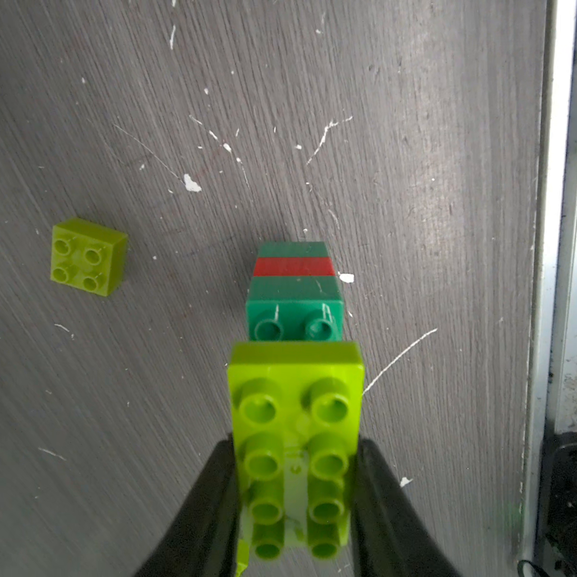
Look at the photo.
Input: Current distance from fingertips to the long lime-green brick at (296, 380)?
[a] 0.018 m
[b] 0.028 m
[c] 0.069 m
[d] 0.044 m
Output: d
